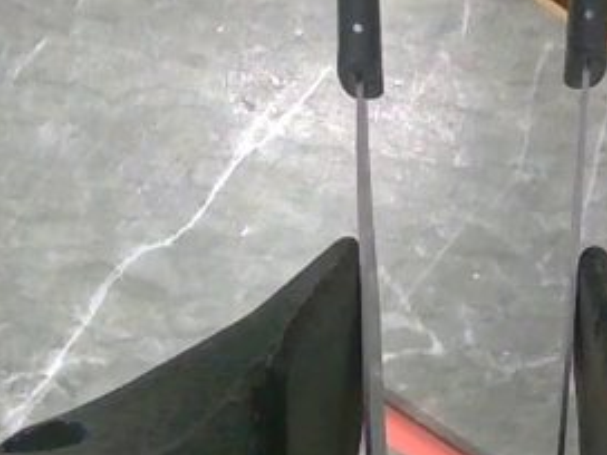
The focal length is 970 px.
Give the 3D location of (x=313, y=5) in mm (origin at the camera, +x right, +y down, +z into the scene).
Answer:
(4, -66, 287)

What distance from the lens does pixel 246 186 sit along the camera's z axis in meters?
0.319

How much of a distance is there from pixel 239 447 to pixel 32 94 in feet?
0.853

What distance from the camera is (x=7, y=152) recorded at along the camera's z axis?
1.101 feet

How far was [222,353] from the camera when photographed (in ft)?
0.337

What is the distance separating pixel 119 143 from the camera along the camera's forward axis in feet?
1.064

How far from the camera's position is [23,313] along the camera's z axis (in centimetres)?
36.3

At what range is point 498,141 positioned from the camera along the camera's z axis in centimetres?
29.0

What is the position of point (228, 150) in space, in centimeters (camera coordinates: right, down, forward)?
(-2.2, -2.5, 31.5)

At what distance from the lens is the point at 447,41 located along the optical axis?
0.281 metres

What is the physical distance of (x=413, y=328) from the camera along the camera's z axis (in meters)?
0.328

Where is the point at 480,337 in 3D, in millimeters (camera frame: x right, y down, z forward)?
(60, 37, 323)

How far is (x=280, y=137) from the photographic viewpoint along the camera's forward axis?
30.9 cm

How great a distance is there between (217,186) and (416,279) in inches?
2.78
